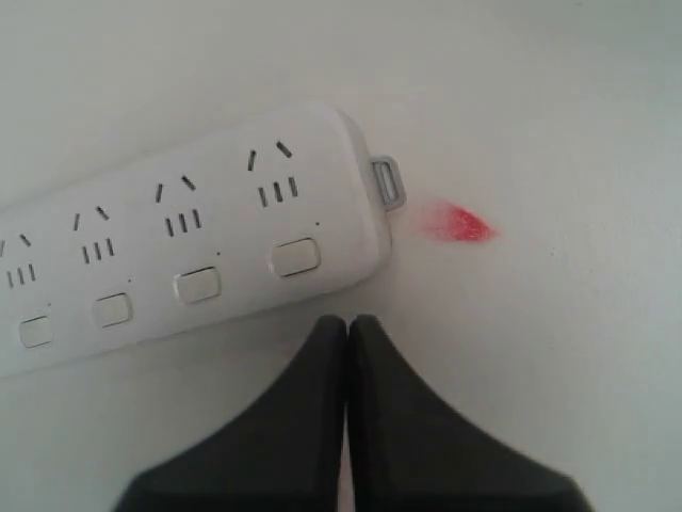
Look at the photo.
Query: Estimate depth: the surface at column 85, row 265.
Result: It's roughly 21.9 cm from the lens.
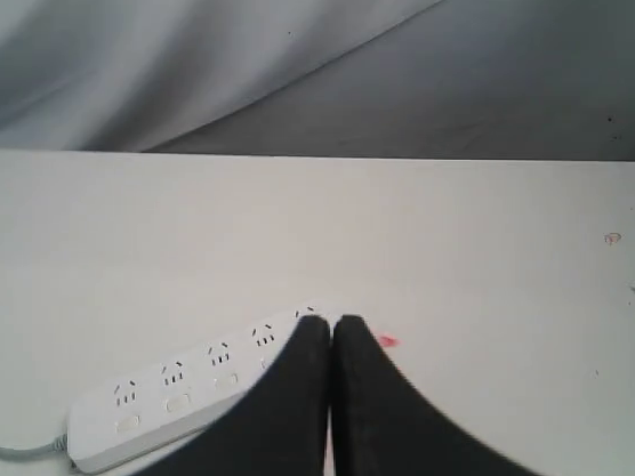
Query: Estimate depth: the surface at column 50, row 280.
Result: It's roughly 66.8 cm from the lens.
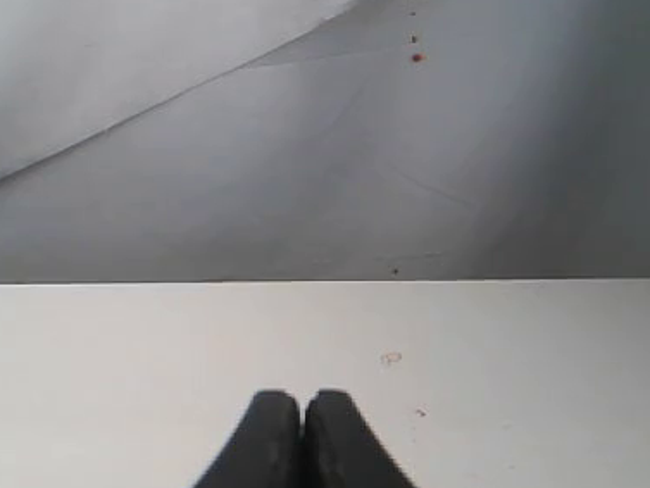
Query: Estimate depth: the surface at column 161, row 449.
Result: It's roughly 49.0 cm from the lens.
